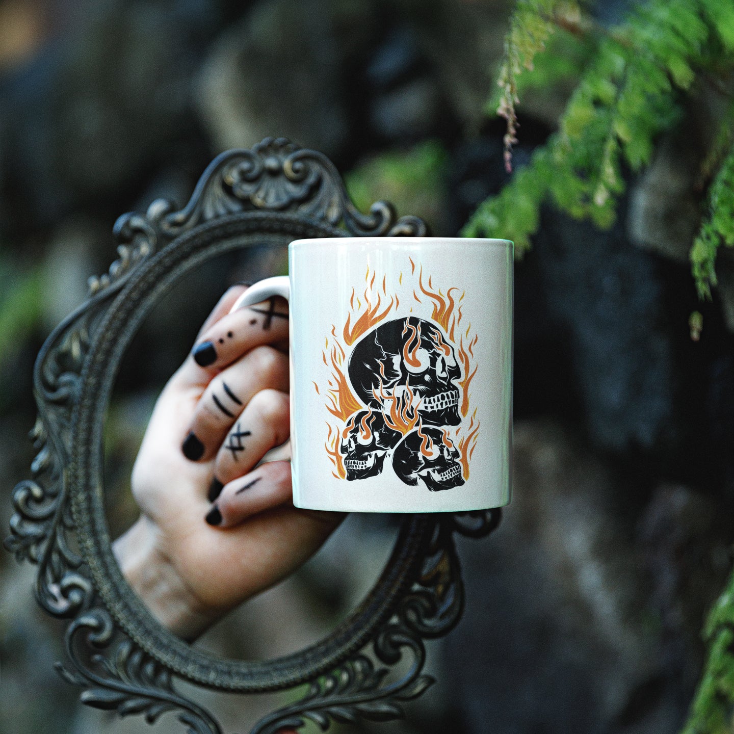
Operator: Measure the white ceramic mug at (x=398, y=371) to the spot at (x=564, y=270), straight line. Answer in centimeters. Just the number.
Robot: 21.7
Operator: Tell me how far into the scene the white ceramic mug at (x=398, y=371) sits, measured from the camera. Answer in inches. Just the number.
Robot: 15.6
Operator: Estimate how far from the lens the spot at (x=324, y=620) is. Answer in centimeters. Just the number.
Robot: 55.6
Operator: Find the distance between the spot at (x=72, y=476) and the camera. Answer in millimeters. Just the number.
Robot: 460
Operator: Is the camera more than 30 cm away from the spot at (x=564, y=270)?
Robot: Yes.
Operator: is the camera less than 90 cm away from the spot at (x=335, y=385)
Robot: Yes.
